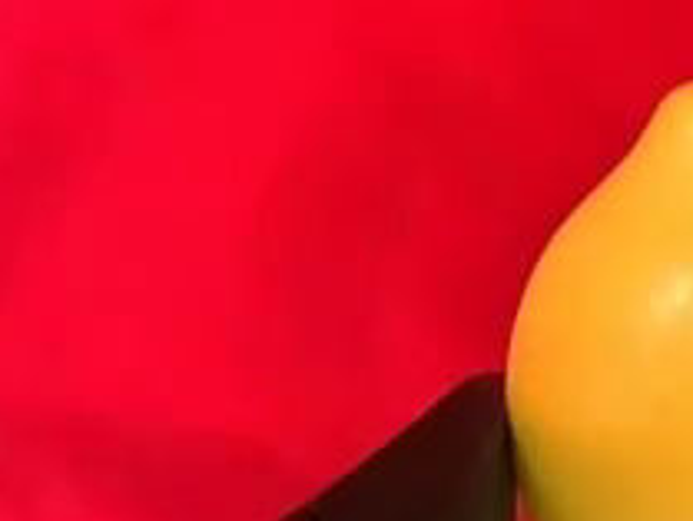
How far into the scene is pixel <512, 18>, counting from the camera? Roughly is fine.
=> Approximately 11 centimetres.
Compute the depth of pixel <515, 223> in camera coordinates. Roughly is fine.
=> Approximately 11 centimetres.
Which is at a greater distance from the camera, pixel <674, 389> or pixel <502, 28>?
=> Pixel <502, 28>.
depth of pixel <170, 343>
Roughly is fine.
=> Approximately 12 centimetres.
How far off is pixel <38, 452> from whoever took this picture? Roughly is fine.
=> Approximately 12 centimetres.
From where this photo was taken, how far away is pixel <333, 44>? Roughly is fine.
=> Approximately 11 centimetres.
